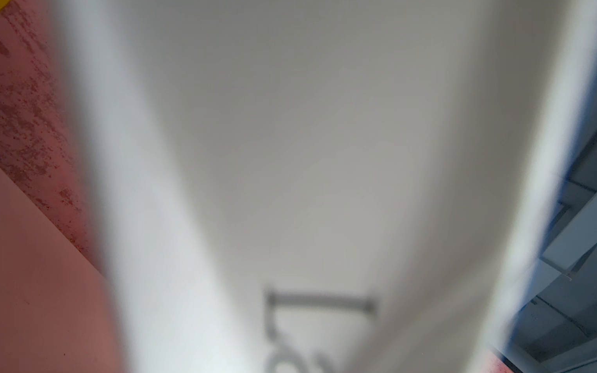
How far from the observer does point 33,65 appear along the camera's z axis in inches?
11.20

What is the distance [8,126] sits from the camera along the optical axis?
0.300 m

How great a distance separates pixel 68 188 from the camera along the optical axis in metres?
0.375

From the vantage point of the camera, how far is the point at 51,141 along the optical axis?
33.3cm

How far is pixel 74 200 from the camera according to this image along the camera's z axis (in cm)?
38.8
